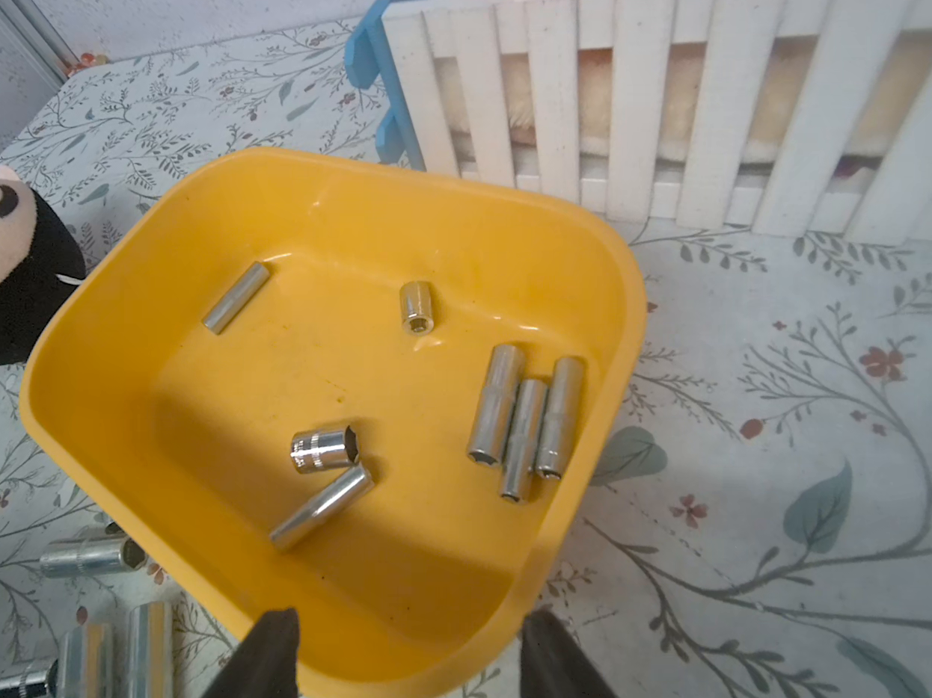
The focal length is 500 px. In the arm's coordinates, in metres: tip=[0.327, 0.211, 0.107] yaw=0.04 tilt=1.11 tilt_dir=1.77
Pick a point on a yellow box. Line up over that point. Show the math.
Yellow box: at (98, 413)
Spot straight below the gripper: (446, 662)
Gap right in the picture: about -0.178 m
Gap up in the picture: about 0.106 m
Picture right, in the arm's axes = (cos(yaw), sin(yaw)) = (cos(0.04), sin(0.04)) = (0.999, 0.040)
Picture up, in the arm's axes = (-sin(yaw), cos(yaw)) = (-0.040, 0.999)
Move = gap right * picture right + gap up * picture up = -0.178 * (0.999, 0.040) + 0.106 * (-0.040, 0.999) = (-0.182, 0.099) m
Goal = tip + move = (0.327, 0.211) + (-0.182, 0.099) = (0.145, 0.310) m
Length of the move = sqrt((-0.182)^2 + 0.099^2) = 0.207 m
Lined up to begin with (within 0.02 m)? 0.207 >= 0.02, so no
